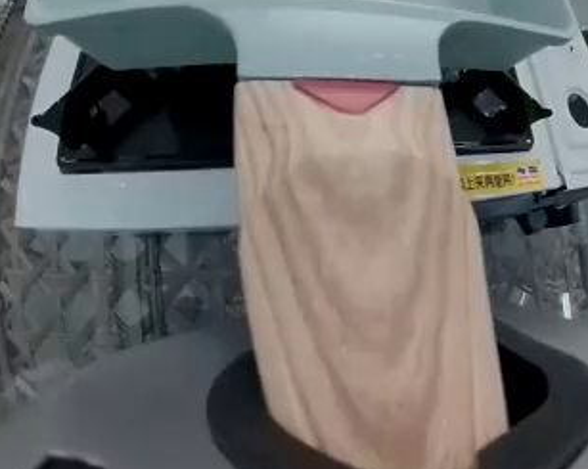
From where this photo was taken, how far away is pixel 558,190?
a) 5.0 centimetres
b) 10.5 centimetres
b
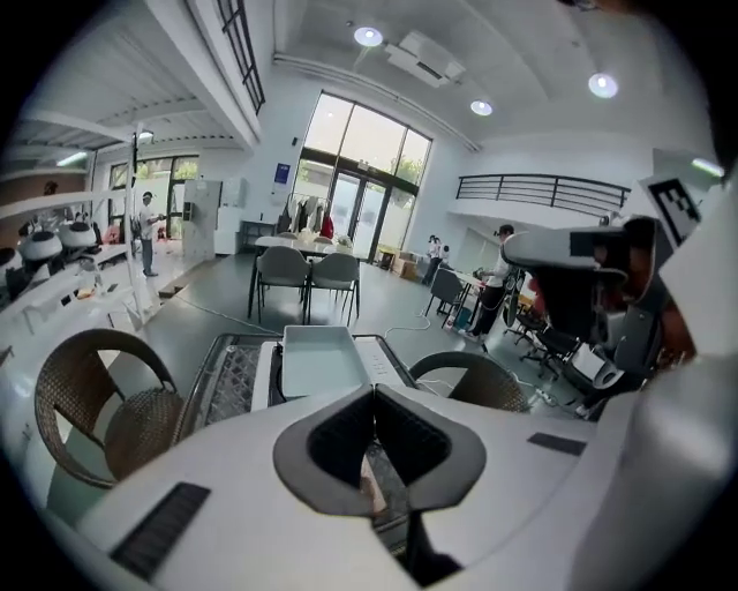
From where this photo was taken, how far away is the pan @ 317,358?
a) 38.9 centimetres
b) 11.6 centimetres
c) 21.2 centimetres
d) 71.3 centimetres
a
